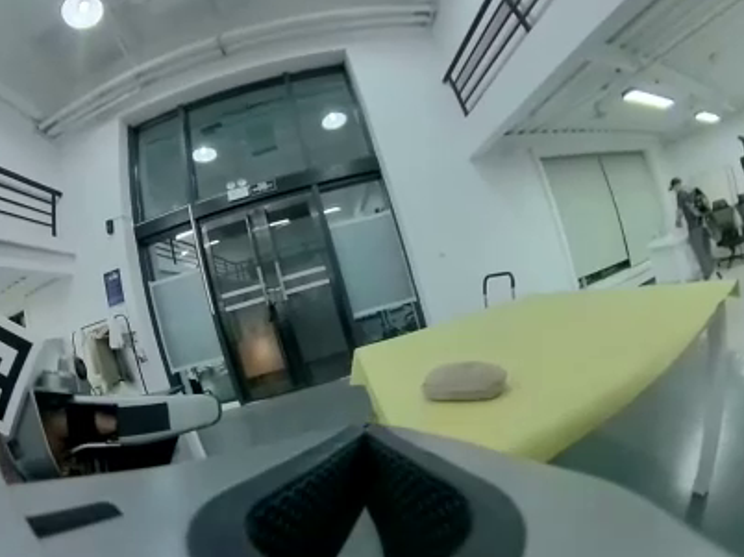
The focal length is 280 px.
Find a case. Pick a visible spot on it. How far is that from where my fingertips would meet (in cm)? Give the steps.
Where the fingertips would meet: pixel (347, 423), depth ≈ 10.7 cm
Case: pixel (463, 380), depth ≈ 47.7 cm
Ahead = object depth − fingertip depth = 47.7 − 10.7 = 37.0 cm
Right of the fingertips ≈ 18.5 cm
Down from the fingertips ≈ 10.7 cm
Straight-line distance = √(ahead² + right² + down²) = √(37.0² + 18.5² + 10.7²) = 42.7 cm
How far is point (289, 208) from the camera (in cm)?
349.8
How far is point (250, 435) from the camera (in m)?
2.398
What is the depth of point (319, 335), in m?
3.487
